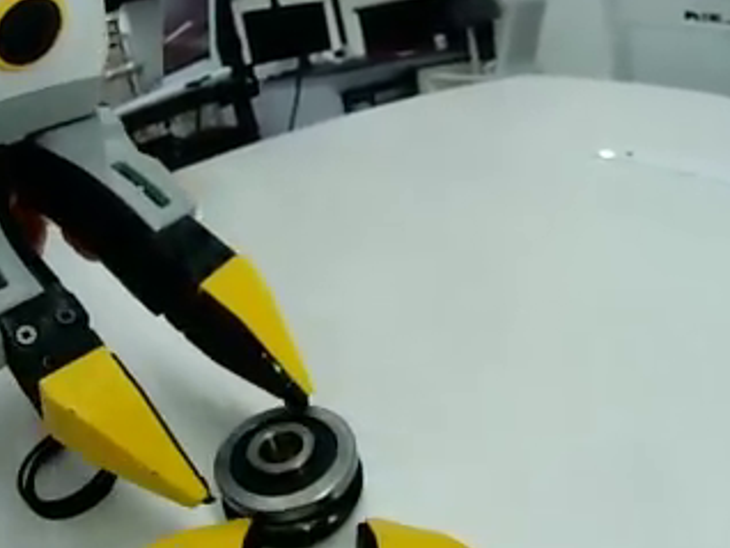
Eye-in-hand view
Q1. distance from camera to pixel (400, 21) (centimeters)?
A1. 250 centimeters.

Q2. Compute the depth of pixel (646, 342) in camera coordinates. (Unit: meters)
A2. 0.17 meters.

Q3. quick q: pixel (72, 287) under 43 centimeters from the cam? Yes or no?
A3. Yes.

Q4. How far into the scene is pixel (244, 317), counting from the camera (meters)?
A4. 0.14 meters.

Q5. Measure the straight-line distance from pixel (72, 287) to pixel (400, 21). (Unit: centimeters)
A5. 266 centimeters.

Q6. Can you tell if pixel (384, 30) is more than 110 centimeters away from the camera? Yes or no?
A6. Yes.

